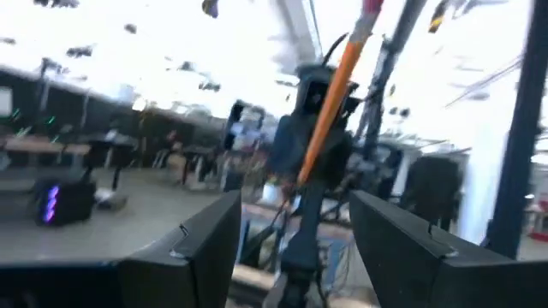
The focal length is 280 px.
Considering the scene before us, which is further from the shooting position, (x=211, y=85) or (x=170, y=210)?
(x=211, y=85)

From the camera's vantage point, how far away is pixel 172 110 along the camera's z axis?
4.830 m

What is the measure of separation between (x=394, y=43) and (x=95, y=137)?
12.625 ft

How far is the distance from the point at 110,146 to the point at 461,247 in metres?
4.489

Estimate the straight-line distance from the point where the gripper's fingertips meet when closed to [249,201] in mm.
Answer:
1853

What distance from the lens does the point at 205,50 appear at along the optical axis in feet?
14.245

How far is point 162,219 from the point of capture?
3.669 metres

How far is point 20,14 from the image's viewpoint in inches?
127.22

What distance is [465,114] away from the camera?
3860 millimetres

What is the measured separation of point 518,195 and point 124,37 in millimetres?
4619

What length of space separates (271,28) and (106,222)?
3218 millimetres

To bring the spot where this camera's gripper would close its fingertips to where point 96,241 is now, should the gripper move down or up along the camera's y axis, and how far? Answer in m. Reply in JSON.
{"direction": "down", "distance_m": 0.810}

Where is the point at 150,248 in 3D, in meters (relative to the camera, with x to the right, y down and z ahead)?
(-0.028, 0.020, 0.061)

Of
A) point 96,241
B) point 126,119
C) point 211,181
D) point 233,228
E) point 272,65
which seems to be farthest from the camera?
point 211,181

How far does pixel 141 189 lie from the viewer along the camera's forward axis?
4885 mm

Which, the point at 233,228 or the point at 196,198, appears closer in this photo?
the point at 233,228

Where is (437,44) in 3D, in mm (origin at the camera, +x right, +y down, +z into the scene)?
(1898, -1308, 3215)

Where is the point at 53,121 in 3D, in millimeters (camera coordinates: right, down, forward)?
(-2877, -448, 3549)

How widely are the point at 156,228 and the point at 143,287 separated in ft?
12.077

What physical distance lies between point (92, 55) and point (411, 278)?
15.896 ft

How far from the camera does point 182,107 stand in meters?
4.903

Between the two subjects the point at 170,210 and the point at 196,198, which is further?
the point at 196,198

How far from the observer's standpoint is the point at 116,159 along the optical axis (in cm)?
406.1

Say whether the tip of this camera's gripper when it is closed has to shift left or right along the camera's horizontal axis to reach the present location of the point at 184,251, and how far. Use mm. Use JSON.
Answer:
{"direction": "left", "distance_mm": 30}

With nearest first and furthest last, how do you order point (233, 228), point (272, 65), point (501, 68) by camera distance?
1. point (233, 228)
2. point (501, 68)
3. point (272, 65)

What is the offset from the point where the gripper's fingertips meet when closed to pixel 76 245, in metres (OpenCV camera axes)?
(-1.839, 0.803, 2.409)

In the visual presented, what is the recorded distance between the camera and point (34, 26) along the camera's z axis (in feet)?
11.061
